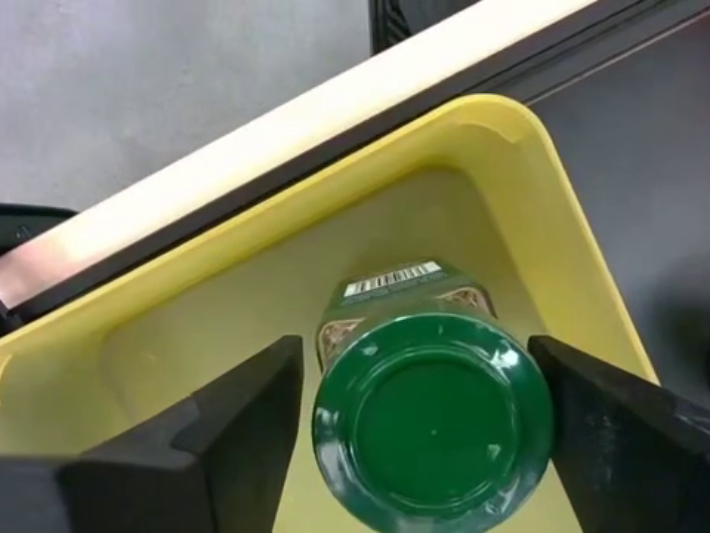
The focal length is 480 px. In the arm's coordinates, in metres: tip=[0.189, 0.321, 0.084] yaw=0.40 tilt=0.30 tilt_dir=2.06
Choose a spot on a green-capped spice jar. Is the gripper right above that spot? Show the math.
Green-capped spice jar: pixel (434, 413)
Where the gripper would land: (418, 354)
Gap right in the picture ≈ 0.001 m
Gap up in the picture ≈ -0.004 m
Picture right, in the arm's axes = (cos(yaw), sin(yaw)) = (cos(0.40), sin(0.40)) = (0.921, 0.389)
Picture up, in the arm's axes = (-sin(yaw), cos(yaw)) = (-0.389, 0.921)
Move = gap right · picture right + gap up · picture up = 0.001 · (0.921, 0.389) + (-0.004) · (-0.389, 0.921) = (0.002, -0.003) m
New position = tip + move = (0.189, 0.321) + (0.002, -0.003) = (0.191, 0.318) m
Distance to move = √(0.002² + (-0.003)²) = 0.004 m
Lined up (within 0.02 m)? 0.004 < 0.02, so yes
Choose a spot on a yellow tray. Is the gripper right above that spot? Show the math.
Yellow tray: pixel (453, 193)
Where the gripper would land: (418, 354)
Gap right in the picture ≈ 0.017 m
Gap up in the picture ≈ 0.045 m
Picture right, in the arm's axes = (cos(yaw), sin(yaw)) = (cos(0.40), sin(0.40)) = (0.921, 0.389)
Picture up, in the arm's axes = (-sin(yaw), cos(yaw)) = (-0.389, 0.921)
Move = gap right · picture right + gap up · picture up = 0.017 · (0.921, 0.389) + 0.045 · (-0.389, 0.921) = (-0.002, 0.048) m
New position = tip + move = (0.189, 0.321) + (-0.002, 0.048) = (0.187, 0.369) m
Distance to move = √((-0.002)² + 0.048²) = 0.048 m
Lined up (within 0.02 m)? 0.048 ≥ 0.02, so no
